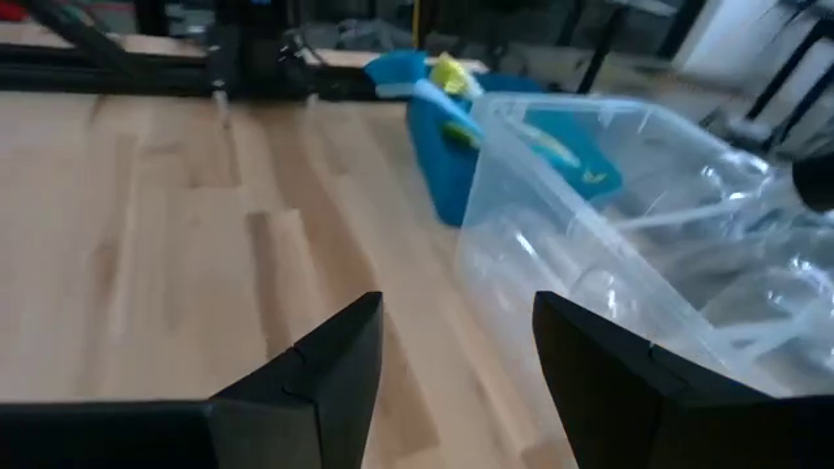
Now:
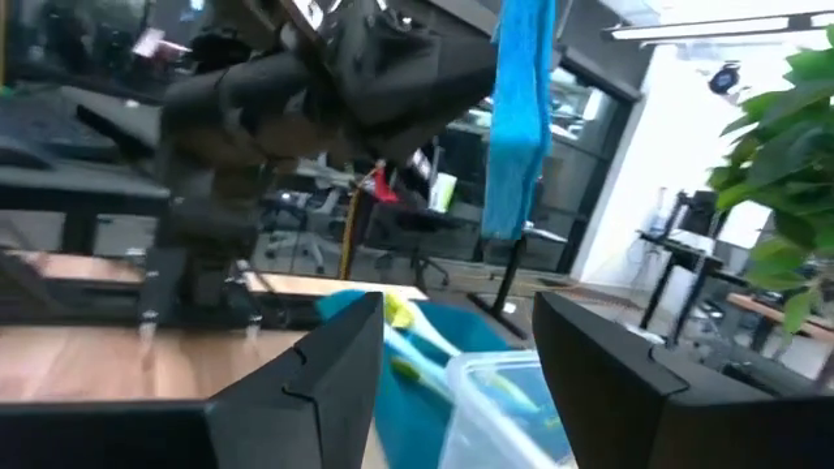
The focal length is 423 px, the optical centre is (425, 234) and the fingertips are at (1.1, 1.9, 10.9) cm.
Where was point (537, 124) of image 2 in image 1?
out of view
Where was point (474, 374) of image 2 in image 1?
[504, 118]
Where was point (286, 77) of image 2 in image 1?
out of view
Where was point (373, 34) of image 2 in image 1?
out of view
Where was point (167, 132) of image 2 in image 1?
out of view
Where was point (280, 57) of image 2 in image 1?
out of view
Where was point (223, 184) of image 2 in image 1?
out of view
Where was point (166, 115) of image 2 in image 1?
out of view
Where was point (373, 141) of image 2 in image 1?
out of view
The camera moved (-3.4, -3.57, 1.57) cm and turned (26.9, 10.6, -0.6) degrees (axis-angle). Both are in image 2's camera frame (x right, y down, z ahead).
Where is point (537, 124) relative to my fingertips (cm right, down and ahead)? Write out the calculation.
In image 1: out of view, so can't triangulate
Depth ~ 13.9 cm
Right of the camera = (x - centre x) * depth / focal length = (537 - 425) * 13.9 / 423 = 3.7 cm
Down from the camera = (y - centre y) * depth / focal length = (124 - 234) * 13.9 / 423 = -3.6 cm
From the fingertips = (right, down, depth) - fingertips = (3.7, -3.6, 13.9) - (1.1, 1.9, 10.9) = (2.6, -5.5, 3.0) cm
Between the fingers? no
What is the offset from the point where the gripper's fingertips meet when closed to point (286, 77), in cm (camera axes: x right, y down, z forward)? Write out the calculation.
In image 1: out of view, so can't triangulate
Depth ~ 20.6 cm
Right of the camera = (x - centre x) * depth / focal length = (286 - 425) * 20.6 / 423 = -6.8 cm
Down from the camera = (y - centre y) * depth / focal length = (77 - 234) * 20.6 / 423 = -7.6 cm
From the fingertips = (right, down, depth) - fingertips = (-6.8, -7.6, 20.6) - (1.1, 1.9, 10.9) = (-7.9, -9.5, 9.7) cm
Between the fingers? no
